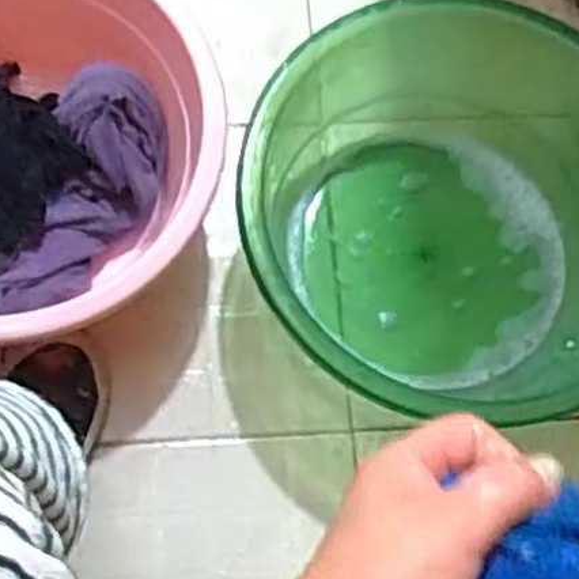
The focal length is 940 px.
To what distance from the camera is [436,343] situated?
0.856 meters

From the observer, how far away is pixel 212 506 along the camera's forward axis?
2.573 ft

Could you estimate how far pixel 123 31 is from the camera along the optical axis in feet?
2.609

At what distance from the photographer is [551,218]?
89.9 cm

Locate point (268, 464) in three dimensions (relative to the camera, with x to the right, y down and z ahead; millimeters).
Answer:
(-18, 149, 803)

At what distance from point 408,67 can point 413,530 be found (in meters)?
0.644

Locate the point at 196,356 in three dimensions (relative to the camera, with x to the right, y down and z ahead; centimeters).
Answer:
(-8.3, 6.0, 83.2)

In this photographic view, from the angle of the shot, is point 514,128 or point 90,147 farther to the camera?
point 514,128

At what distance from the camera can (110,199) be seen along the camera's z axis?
80.7cm

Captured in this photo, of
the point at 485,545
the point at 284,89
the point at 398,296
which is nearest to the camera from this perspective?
the point at 485,545

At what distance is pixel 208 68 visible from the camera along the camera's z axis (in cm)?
75.3

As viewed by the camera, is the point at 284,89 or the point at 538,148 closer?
the point at 284,89

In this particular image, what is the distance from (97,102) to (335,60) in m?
0.200

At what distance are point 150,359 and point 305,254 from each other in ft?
0.560

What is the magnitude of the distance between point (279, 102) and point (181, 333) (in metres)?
0.222

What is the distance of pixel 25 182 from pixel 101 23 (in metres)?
0.150

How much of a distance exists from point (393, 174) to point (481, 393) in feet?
0.714

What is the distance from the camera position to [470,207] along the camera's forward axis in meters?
0.900

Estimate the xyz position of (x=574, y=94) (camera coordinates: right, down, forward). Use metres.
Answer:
(0.247, -0.169, 0.850)

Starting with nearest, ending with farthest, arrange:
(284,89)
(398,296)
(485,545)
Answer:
(485,545)
(284,89)
(398,296)

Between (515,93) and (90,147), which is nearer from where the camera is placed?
(90,147)

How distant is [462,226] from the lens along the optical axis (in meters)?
0.893

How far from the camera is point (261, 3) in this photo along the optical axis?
37.08 inches
